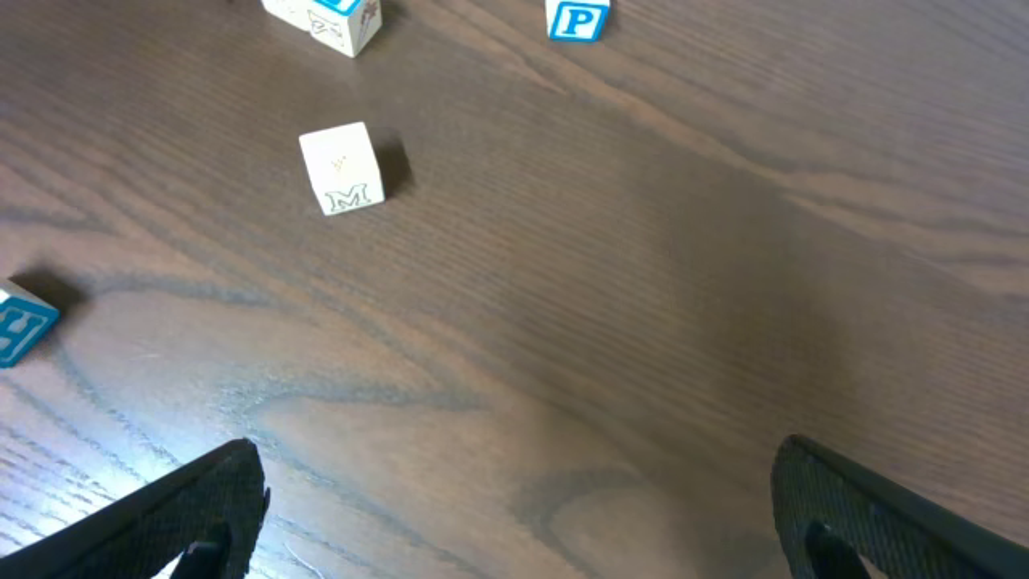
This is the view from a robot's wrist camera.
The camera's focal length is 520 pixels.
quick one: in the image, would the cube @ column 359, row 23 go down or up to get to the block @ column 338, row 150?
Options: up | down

down

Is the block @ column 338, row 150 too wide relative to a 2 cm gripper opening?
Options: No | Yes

Yes

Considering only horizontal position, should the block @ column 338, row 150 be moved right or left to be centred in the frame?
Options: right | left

right

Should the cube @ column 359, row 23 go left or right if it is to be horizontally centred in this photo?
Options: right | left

right

